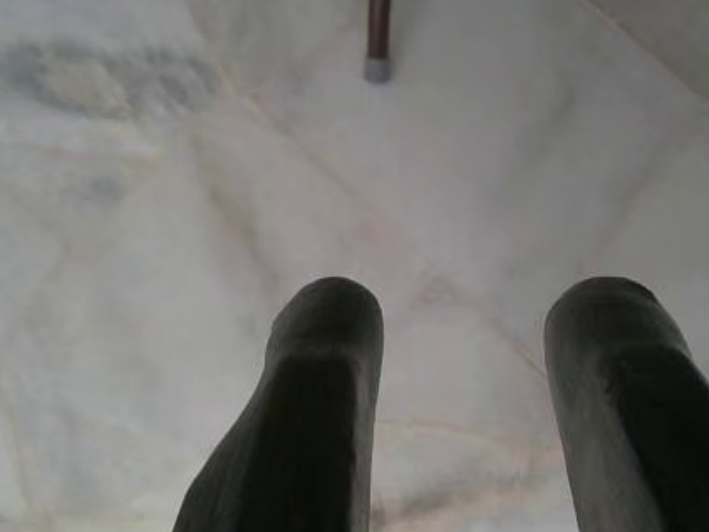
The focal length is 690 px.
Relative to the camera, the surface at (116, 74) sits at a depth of 772 mm.
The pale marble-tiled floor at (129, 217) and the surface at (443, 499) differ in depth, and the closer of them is the surface at (443, 499).
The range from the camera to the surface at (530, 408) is 631 mm.
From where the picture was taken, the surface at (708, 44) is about 606 mm away.
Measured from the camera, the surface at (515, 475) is 633 mm away.
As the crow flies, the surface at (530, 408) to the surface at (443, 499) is 121 mm.
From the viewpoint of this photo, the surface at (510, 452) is 635 mm away.
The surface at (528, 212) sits 638 mm from the camera.
